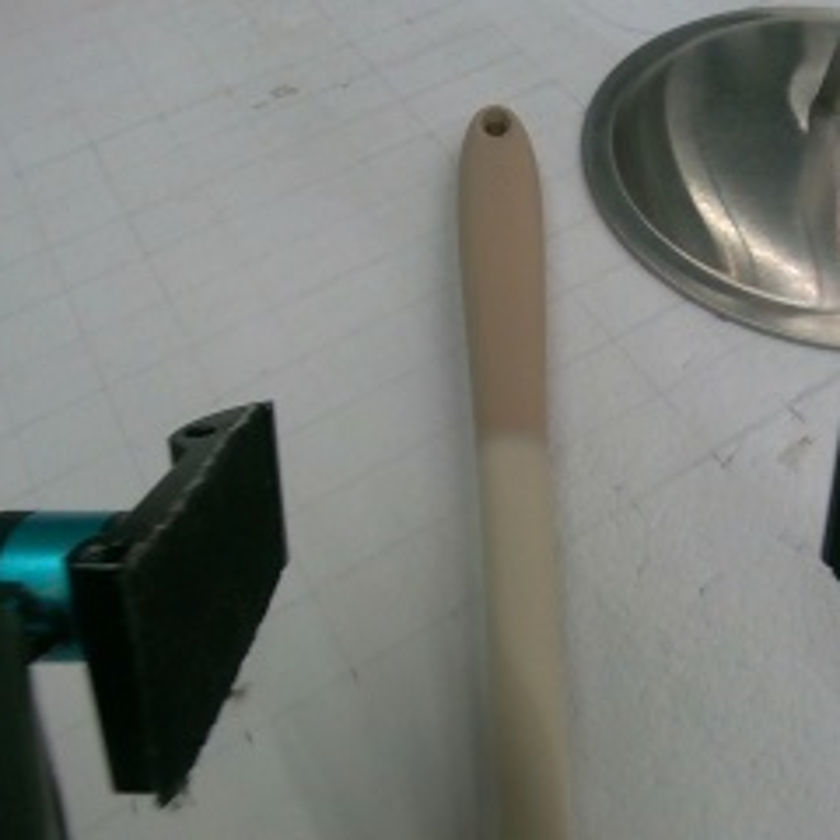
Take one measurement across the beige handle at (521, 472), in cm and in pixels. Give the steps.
Actual span: about 1.7 cm
Edge pixels: (479, 475), (552, 471)
Span in pixels = sqrt((552 - 479)^2 + (475 - 471)^2) = 73 px
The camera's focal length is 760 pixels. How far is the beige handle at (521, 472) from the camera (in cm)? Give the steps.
Depth = focal length * actual span / span in pixels = 760 * 1.7 / 73 = 17.7 cm
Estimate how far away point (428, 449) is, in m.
0.183
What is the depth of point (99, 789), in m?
0.147
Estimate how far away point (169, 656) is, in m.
0.070
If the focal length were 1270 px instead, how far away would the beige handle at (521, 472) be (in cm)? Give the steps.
Depth = focal length * actual span / span in pixels = 1270 * 1.7 / 73 = 29.6 cm
